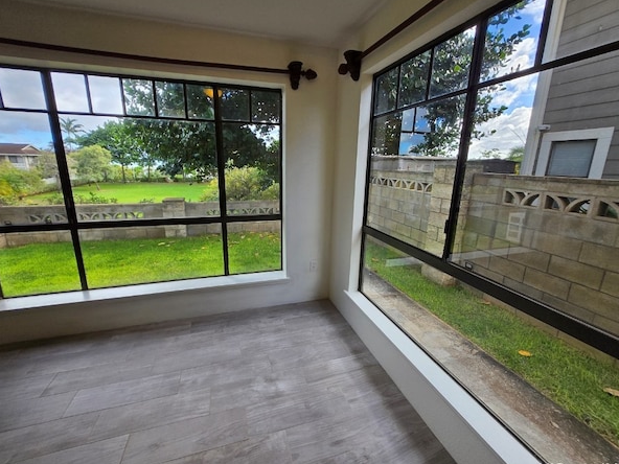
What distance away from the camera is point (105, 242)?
2243 mm

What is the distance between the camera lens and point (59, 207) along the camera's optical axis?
2.05 metres

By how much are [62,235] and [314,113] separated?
2479 mm

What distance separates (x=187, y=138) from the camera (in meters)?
2.24

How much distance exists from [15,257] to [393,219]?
10.5 ft

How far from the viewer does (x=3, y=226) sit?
1958 mm

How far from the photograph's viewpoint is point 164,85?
6.81 feet

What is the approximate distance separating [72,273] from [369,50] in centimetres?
310

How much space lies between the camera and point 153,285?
7.77 feet

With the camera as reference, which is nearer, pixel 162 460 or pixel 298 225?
pixel 162 460

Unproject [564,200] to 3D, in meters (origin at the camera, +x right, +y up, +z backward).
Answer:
(1.05, 0.14, -1.08)

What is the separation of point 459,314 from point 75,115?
3.18m

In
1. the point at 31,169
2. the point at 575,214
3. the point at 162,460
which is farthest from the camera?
the point at 31,169

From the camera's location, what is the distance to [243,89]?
2.26 metres

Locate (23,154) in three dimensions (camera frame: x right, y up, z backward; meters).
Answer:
(-2.27, 0.62, -1.89)

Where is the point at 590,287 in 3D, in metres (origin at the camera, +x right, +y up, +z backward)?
(1.11, -0.22, -1.05)

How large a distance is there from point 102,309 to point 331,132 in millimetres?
2651

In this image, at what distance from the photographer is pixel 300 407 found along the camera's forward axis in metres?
1.60

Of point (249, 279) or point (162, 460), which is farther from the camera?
point (249, 279)

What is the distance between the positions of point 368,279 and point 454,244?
101 centimetres

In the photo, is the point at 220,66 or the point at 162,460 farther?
the point at 220,66

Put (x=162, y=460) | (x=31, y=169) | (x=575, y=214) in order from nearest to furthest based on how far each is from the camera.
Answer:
(x=575, y=214) < (x=162, y=460) < (x=31, y=169)

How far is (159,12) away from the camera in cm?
169
